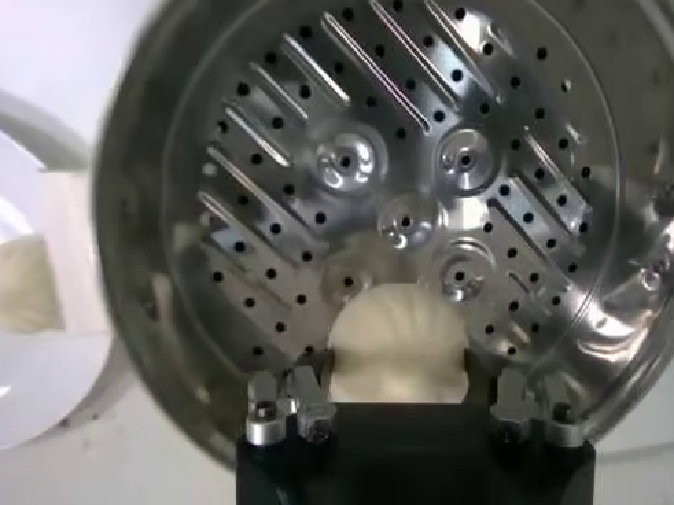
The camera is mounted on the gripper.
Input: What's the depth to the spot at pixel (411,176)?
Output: 0.254 metres
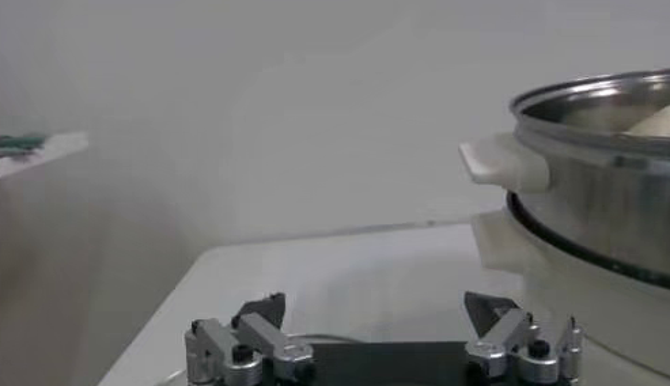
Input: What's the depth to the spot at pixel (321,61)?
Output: 0.612 metres
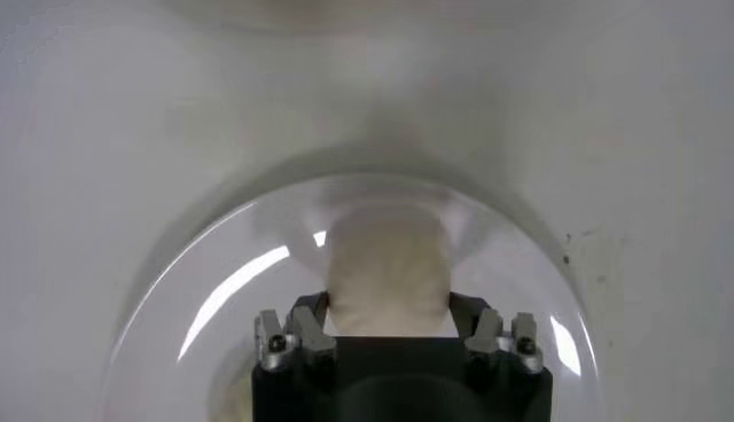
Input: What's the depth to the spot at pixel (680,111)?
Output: 0.278 metres
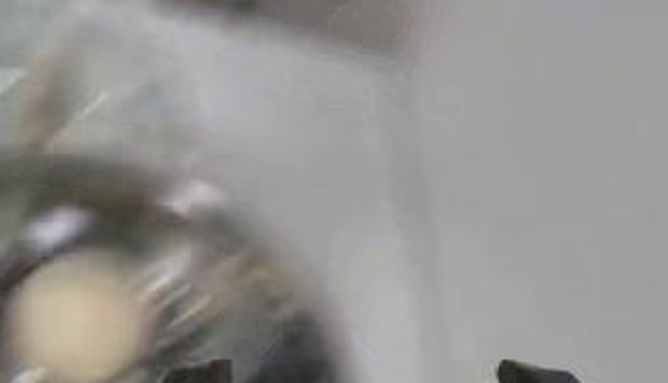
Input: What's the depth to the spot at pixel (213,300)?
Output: 0.417 metres
